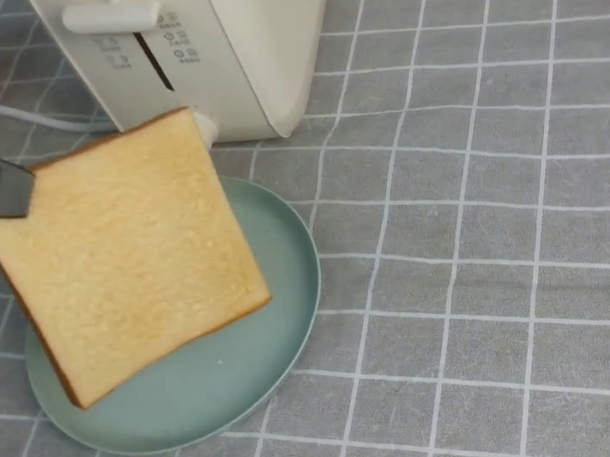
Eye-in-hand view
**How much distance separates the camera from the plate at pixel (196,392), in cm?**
It's 46.8 centimeters away.

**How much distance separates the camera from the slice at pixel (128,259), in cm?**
It's 41.0 centimeters away.

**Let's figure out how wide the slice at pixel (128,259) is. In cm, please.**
Approximately 11.6 centimeters.

